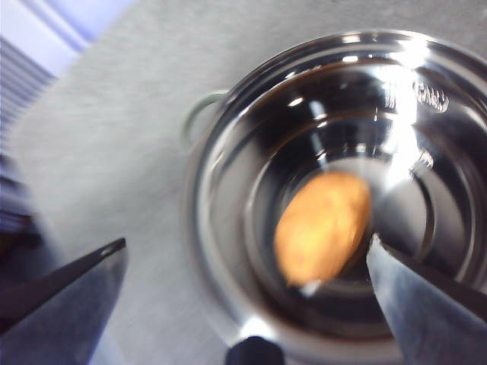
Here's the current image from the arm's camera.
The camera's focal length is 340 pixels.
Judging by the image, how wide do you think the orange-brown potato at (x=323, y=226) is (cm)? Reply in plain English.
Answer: The width of the orange-brown potato at (x=323, y=226) is 6.1 cm.
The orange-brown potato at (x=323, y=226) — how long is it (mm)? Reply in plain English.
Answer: The object referred to as the orange-brown potato at (x=323, y=226) is roughly 97 mm long.
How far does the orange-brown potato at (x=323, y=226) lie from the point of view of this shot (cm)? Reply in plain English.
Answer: The camera sees the orange-brown potato at (x=323, y=226) at a depth of 24.9 cm.
